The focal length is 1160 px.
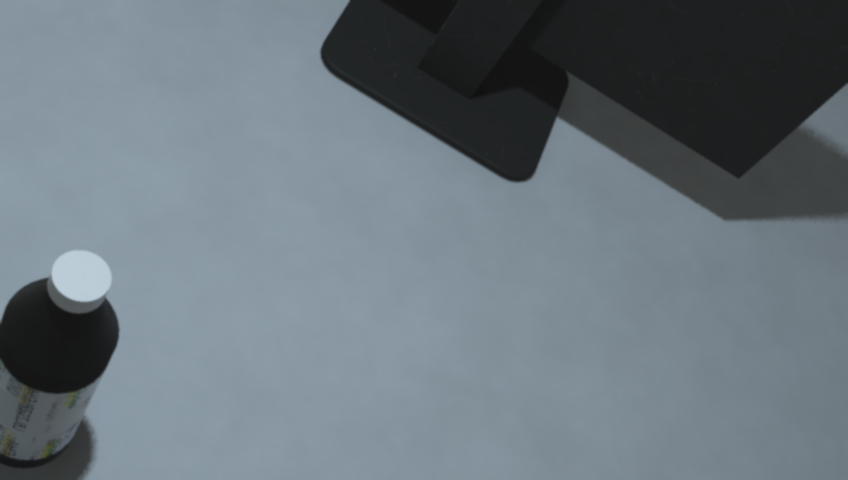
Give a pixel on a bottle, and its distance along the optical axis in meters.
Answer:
(53,357), 0.614 meters

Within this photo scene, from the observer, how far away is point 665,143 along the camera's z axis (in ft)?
3.77

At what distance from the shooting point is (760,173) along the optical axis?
118.9cm

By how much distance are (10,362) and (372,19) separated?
1.744 feet

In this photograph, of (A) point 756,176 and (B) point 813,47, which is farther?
(A) point 756,176

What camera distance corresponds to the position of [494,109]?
1.06m

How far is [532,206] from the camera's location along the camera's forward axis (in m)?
1.03

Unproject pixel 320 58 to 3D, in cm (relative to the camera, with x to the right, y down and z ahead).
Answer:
(-9.0, -15.8, 101.3)

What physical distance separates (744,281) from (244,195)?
0.49 metres

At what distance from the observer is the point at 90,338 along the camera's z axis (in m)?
0.62

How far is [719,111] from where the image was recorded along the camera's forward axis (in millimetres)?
1002

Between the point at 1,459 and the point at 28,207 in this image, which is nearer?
the point at 1,459

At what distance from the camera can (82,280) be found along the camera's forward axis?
0.59m

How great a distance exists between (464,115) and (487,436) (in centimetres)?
30.3

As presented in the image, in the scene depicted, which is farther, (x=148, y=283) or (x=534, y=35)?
(x=534, y=35)

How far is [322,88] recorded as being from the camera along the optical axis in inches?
39.19

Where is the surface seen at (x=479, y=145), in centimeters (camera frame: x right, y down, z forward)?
(4.9, -8.3, 102.5)

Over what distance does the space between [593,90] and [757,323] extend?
0.902 ft
